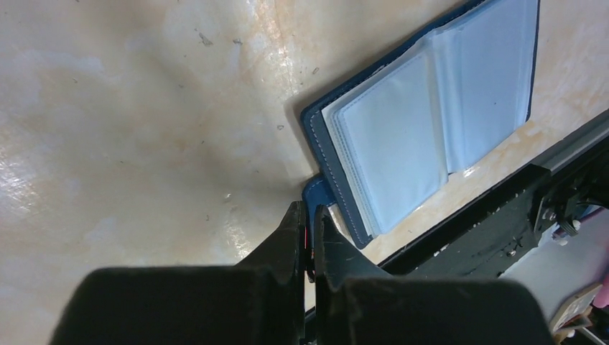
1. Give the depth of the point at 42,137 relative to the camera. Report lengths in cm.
Looks like 9.8 cm.
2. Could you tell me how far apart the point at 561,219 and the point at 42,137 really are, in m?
approx 0.425 m
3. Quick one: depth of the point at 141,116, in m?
Somewhere near 0.109 m.
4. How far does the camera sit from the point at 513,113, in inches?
I'd estimate 8.0 in.
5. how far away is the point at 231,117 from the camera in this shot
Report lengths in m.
Estimated at 0.125 m.
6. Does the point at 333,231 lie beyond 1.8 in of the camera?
yes
